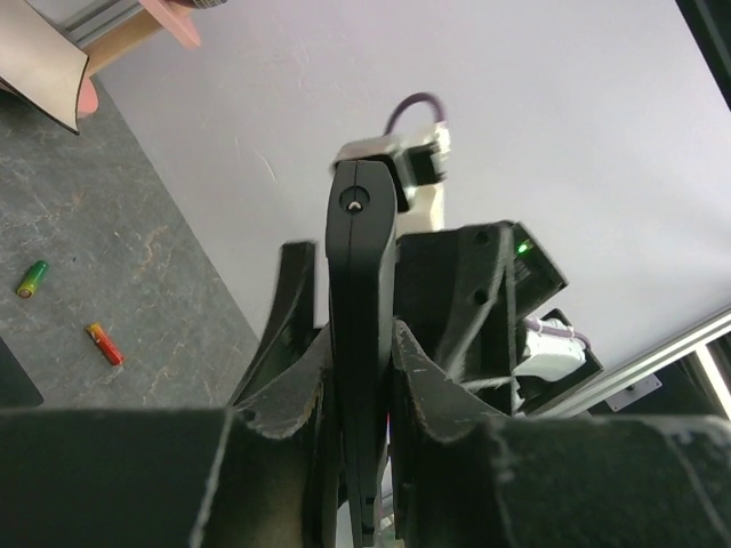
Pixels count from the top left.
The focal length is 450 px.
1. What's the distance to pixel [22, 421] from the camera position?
3.3 cm.
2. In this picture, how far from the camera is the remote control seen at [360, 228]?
8.4 cm.
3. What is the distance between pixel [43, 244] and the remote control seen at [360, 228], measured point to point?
44.1 cm.
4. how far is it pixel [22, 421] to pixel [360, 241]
5.7 cm.
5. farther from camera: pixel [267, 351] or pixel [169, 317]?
Pixel [169, 317].
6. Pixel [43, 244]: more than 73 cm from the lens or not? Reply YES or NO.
NO.
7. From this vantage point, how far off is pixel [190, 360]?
53.7 cm.
